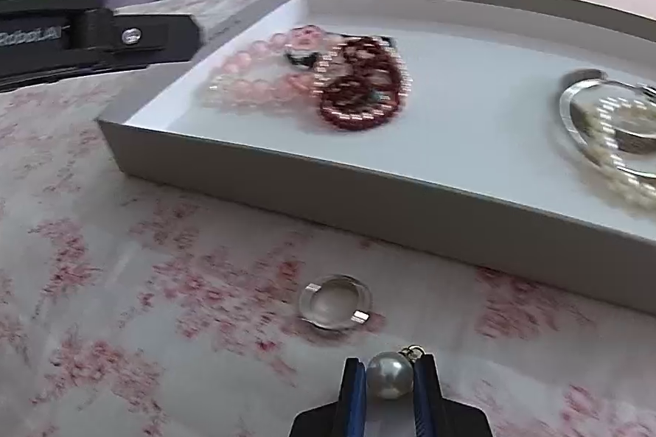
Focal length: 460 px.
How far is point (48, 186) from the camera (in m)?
0.208
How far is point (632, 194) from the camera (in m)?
0.164
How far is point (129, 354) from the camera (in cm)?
13.8
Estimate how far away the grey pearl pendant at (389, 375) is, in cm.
12.5
